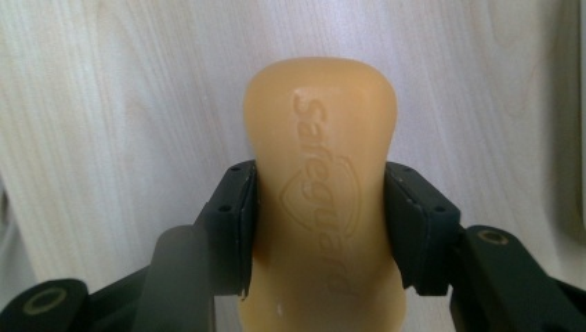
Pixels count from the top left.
When you look at this photo, can you tell me which of the two, the yellow-orange soap bar at [321, 139] or the point at [216, 29], is positioned farther away from the camera that took it?
A: the point at [216, 29]
B: the yellow-orange soap bar at [321, 139]
A: the point at [216, 29]
When you look at this photo, can you tell me which of the two, the point at [466, 136] or the point at [376, 180], is positioned farther away from the camera that took it?
A: the point at [466, 136]
B: the point at [376, 180]
A: the point at [466, 136]
Looking at this photo, what's the depth of the point at [108, 82]?
A: 6.2 centimetres
B: 29.2 centimetres
C: 13.5 centimetres
C: 13.5 centimetres
Say how far the point at [239, 116] is from the yellow-orange soap bar at [321, 139].
A: 1.9 centimetres
B: 3.6 centimetres
C: 1.0 centimetres
D: 6.9 centimetres
D: 6.9 centimetres
What's the depth of the point at [212, 104] in this frame?
A: 13.4 centimetres
B: 50.1 centimetres
C: 20.8 centimetres
D: 32.3 centimetres
A: 13.4 centimetres
Need depth of the point at [239, 116] from the camera.
A: 13.4 centimetres
B: 3.0 centimetres
C: 8.2 centimetres
D: 5.0 centimetres
A: 13.4 centimetres
